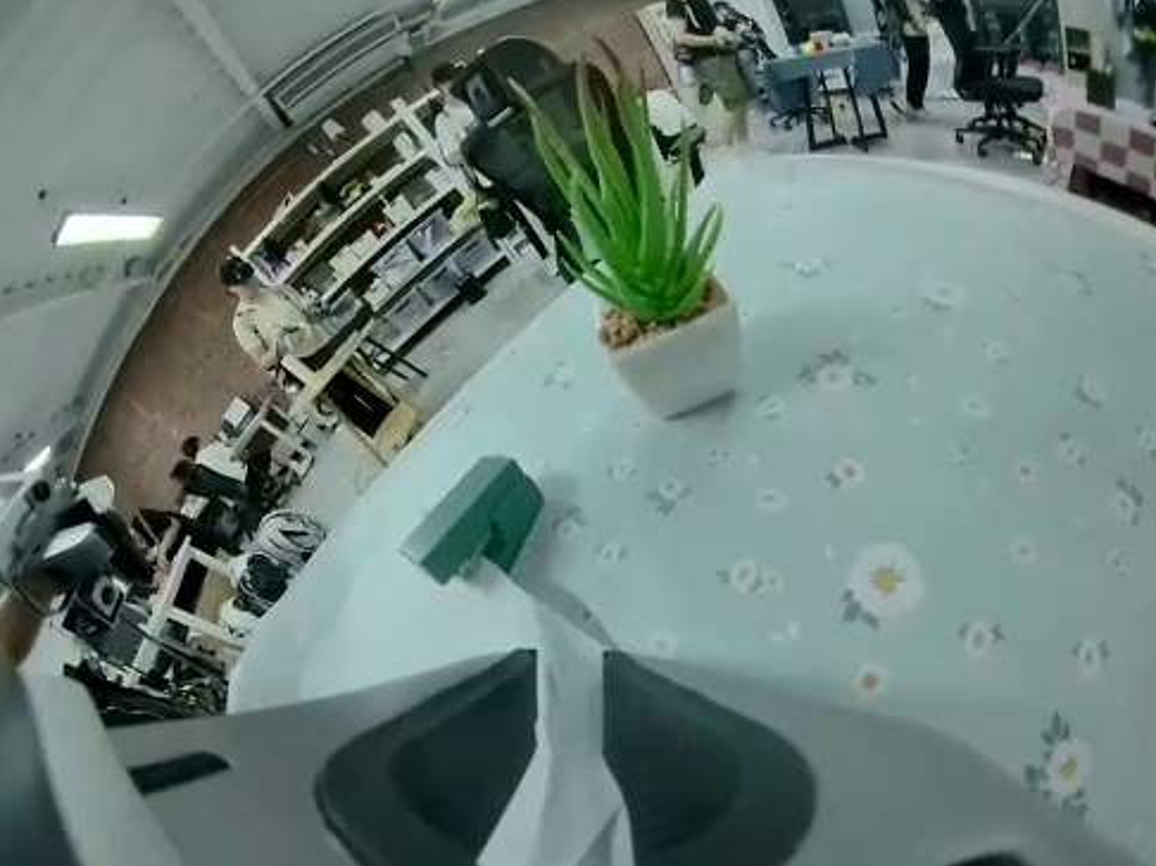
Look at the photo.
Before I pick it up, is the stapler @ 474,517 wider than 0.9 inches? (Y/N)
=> Y
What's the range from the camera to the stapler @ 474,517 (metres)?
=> 0.143 metres
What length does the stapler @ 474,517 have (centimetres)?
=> 5.9 centimetres
